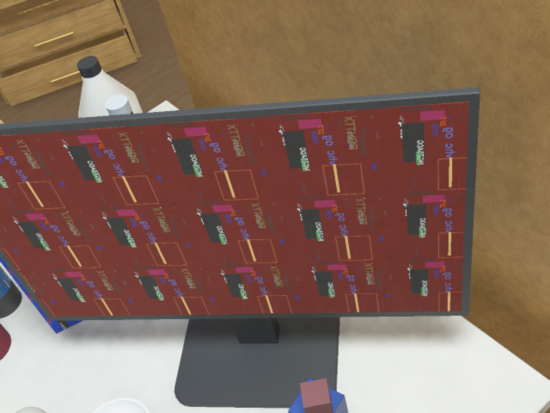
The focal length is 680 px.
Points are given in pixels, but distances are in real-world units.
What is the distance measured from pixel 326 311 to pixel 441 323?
18.0cm

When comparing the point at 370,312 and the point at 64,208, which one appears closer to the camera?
the point at 64,208

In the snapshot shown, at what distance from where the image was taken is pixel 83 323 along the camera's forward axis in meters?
1.034

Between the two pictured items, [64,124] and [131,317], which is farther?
[131,317]

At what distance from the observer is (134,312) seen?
89.7 cm

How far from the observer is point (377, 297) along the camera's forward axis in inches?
32.07

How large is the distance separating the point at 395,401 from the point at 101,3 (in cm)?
223.8

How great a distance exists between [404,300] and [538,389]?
0.674 feet

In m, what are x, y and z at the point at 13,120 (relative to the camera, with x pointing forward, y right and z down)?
(2.742, -1.051, -0.347)

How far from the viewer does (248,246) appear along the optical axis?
30.15 inches

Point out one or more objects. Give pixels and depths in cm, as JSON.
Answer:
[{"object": "monitor", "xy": [247, 227], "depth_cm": 74.1}]

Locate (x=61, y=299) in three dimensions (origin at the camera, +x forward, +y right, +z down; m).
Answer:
(0.891, -0.279, 0.122)

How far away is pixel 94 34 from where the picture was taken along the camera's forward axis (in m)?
2.741

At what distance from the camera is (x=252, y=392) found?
896 millimetres

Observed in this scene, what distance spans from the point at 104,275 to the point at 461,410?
47.0cm

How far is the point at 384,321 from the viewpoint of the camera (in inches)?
37.14

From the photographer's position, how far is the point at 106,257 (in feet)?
2.658

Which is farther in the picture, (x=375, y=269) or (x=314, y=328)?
(x=314, y=328)
